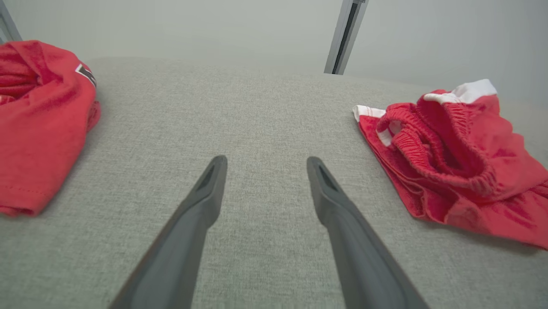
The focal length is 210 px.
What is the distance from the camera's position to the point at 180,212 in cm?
7.7

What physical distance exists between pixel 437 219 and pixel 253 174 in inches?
5.70

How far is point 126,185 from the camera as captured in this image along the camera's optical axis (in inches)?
6.45

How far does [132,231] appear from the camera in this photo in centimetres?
14.0

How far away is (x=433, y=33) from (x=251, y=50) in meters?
0.560

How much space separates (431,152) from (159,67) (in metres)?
0.379

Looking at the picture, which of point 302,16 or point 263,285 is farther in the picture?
point 302,16

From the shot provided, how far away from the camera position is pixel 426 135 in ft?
0.588

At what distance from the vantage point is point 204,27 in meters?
0.606

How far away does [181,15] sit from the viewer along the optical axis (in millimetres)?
586

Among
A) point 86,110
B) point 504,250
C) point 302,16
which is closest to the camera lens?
point 504,250

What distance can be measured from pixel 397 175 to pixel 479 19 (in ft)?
2.518

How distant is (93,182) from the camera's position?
16.3 centimetres

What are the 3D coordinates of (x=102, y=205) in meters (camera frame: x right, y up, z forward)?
(-0.125, -0.042, 0.150)

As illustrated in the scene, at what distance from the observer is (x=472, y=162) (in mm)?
151

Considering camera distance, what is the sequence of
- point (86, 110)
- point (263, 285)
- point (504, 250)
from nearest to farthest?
point (263, 285), point (504, 250), point (86, 110)

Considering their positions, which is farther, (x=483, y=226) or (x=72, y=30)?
(x=72, y=30)

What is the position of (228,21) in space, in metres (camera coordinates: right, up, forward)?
(-0.128, 0.365, 0.596)

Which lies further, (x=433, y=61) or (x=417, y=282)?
(x=433, y=61)

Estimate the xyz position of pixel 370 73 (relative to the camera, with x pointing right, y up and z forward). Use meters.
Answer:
(0.330, 0.255, 0.710)

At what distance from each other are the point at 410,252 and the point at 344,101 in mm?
200

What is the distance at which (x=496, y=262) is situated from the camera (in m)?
0.146

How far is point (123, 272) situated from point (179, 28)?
67.4cm
